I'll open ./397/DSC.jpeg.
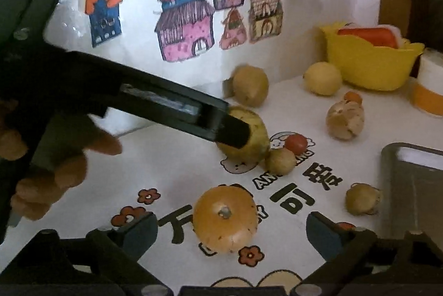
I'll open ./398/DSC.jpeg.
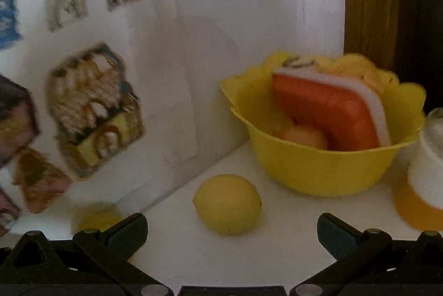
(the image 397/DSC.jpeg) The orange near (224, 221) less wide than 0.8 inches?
No.
